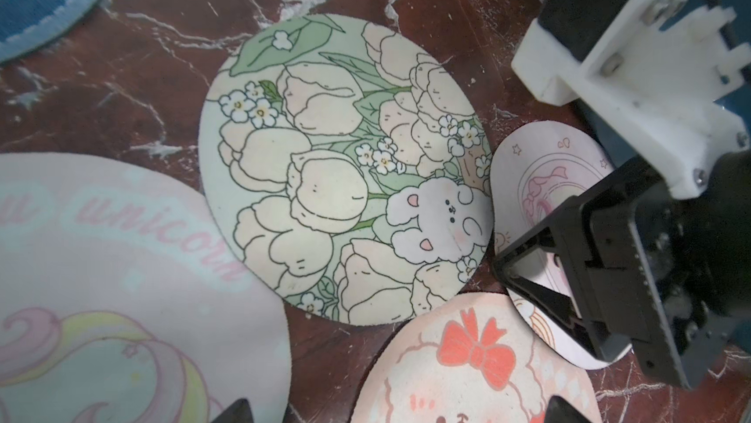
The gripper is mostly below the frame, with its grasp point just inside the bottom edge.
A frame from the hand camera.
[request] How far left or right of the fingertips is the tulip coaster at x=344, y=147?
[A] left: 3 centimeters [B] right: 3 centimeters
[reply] [A] left: 3 centimeters
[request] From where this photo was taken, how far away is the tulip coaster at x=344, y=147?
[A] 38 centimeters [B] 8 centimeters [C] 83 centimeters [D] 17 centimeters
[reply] [D] 17 centimeters
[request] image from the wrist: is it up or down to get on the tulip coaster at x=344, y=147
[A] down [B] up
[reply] [B] up
